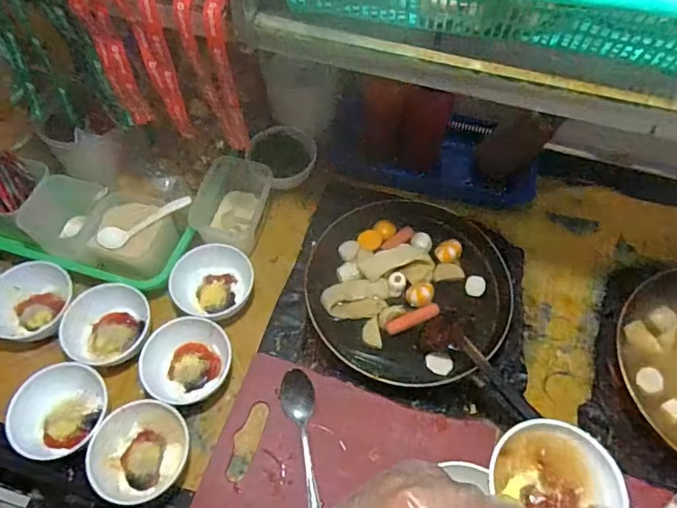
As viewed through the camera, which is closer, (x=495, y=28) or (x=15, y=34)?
(x=495, y=28)

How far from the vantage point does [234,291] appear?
0.611 metres

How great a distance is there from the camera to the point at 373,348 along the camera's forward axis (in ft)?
1.885

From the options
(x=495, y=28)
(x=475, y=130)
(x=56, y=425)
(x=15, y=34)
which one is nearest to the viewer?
(x=495, y=28)

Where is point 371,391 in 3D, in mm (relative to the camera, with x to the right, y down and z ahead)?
(36, 153, 561)

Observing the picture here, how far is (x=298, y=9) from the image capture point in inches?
13.74

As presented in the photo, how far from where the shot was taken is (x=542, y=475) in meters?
0.375

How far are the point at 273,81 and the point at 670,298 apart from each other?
567 millimetres

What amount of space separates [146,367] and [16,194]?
277mm

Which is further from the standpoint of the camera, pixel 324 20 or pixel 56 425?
pixel 56 425

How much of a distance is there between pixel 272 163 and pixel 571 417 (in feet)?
1.593

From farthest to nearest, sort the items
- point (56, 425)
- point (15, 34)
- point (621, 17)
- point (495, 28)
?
point (56, 425)
point (15, 34)
point (495, 28)
point (621, 17)

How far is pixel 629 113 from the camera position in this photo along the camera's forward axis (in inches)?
12.97

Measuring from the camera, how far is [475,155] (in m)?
0.706

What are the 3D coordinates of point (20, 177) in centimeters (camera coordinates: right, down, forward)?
(-39.0, -9.4, 62.5)

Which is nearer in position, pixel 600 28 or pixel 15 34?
pixel 600 28

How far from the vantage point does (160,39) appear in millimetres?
388

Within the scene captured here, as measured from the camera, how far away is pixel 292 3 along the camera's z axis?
34.5cm

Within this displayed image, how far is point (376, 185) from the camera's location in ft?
2.383

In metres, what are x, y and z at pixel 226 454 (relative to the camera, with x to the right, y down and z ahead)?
(-0.117, 0.210, 0.533)

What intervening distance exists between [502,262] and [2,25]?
55.9cm

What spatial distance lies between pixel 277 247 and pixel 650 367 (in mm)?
459

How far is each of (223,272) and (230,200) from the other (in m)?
0.100
